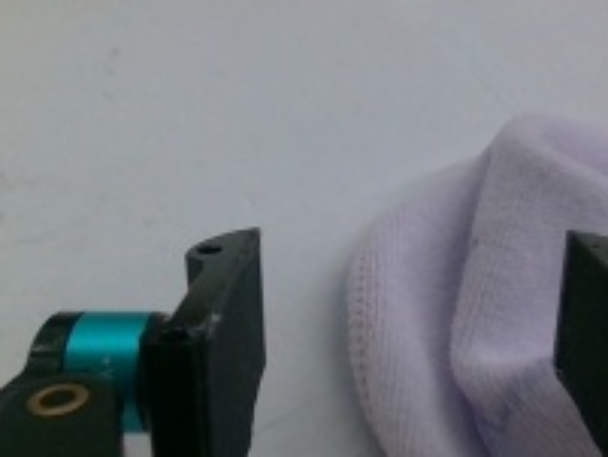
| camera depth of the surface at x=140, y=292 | 14.6 centimetres |
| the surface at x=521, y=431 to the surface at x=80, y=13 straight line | 16.6 centimetres |
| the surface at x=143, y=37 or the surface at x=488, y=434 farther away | the surface at x=143, y=37 |
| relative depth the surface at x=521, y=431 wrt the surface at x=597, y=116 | -10.1 centimetres |
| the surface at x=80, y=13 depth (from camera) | 19.8 centimetres |
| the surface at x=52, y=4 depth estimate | 19.8 centimetres |
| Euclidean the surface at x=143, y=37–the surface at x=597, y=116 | 14.7 centimetres |
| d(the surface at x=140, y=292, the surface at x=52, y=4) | 10.2 centimetres |
